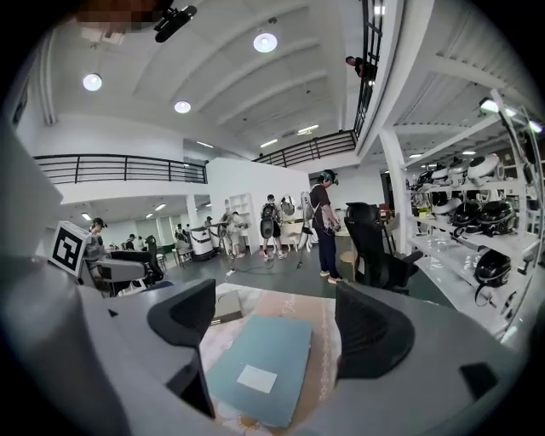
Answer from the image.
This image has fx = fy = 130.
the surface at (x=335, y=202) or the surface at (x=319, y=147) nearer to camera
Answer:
The surface at (x=319, y=147) is nearer.
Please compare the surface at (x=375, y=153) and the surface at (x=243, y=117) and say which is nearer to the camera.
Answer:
The surface at (x=375, y=153), it seems.
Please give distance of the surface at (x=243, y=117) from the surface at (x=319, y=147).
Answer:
Just about 13.6 feet.
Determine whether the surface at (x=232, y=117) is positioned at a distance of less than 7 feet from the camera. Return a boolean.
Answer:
False
